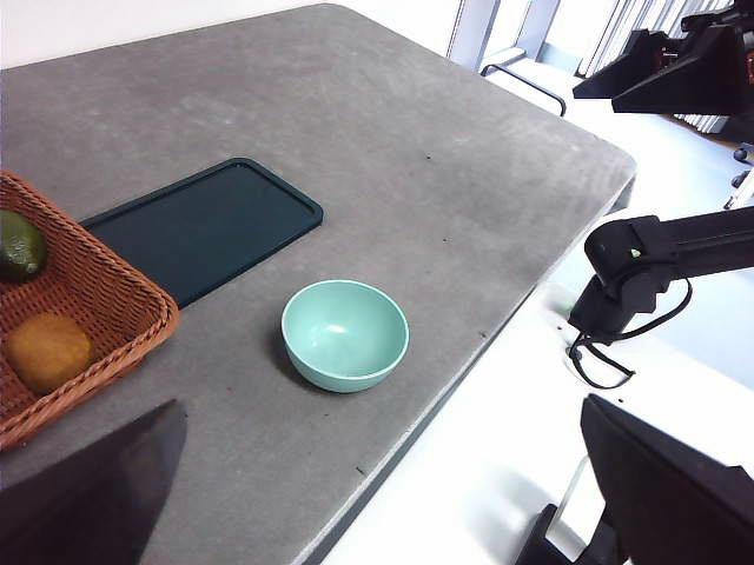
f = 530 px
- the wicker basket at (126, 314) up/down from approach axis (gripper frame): down 126 mm
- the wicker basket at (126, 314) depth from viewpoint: 487 mm
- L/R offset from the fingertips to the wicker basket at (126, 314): left 236 mm
